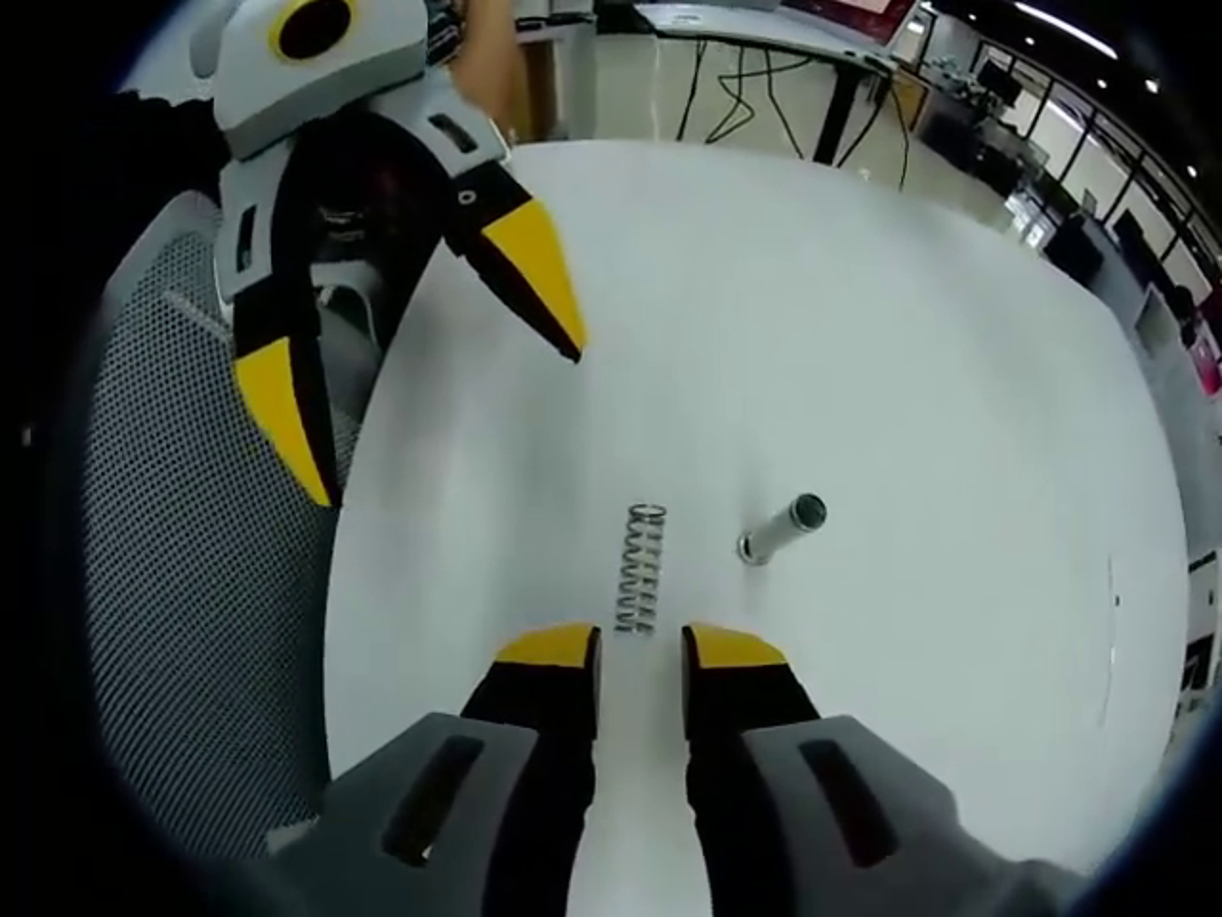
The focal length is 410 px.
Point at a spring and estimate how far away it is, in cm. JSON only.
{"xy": [642, 564], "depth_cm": 16.1}
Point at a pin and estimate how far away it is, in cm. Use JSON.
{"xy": [785, 530], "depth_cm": 11.8}
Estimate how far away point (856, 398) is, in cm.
19.6
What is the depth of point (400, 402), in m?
0.195
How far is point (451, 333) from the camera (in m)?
0.214
